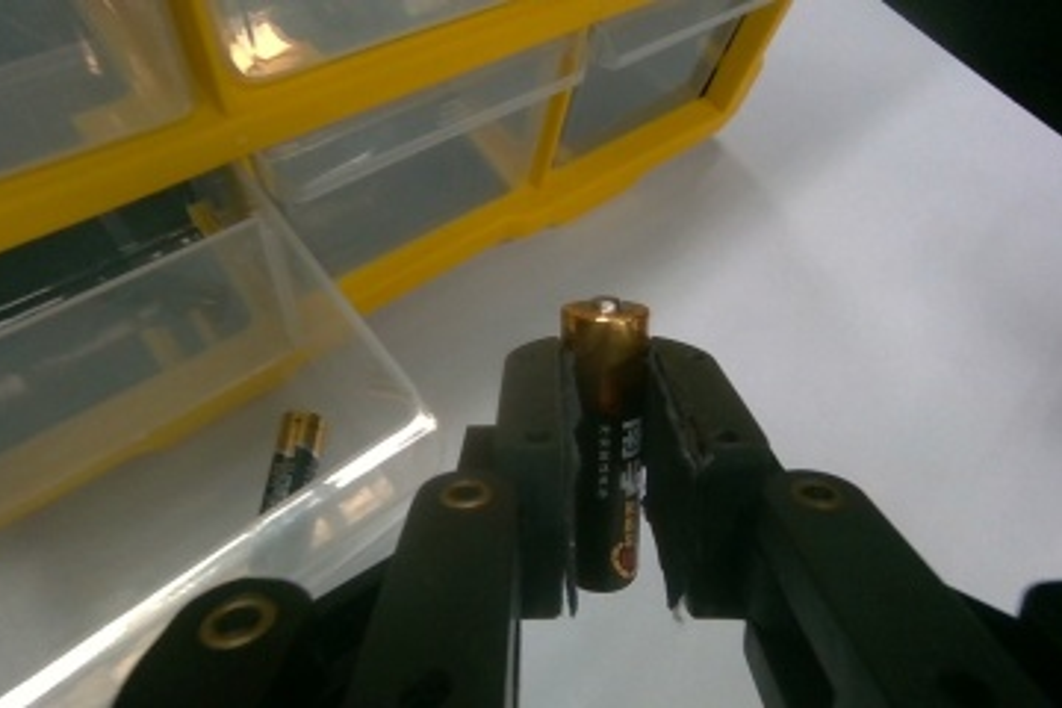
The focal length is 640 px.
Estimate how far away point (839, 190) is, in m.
0.36
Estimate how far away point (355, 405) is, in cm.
24.6
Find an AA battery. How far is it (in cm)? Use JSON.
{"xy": [606, 340], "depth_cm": 8.8}
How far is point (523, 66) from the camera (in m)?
0.20
